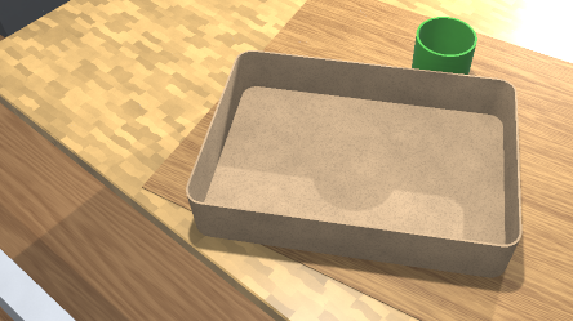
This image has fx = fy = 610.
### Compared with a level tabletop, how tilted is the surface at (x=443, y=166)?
0°.

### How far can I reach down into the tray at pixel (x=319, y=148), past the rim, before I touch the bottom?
60 mm.

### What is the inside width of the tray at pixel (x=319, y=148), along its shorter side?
224 mm.

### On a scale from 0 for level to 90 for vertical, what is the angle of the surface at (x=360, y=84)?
90°.

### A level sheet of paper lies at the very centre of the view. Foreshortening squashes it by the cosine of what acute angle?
38°.

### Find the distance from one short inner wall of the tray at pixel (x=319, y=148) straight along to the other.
328 mm.

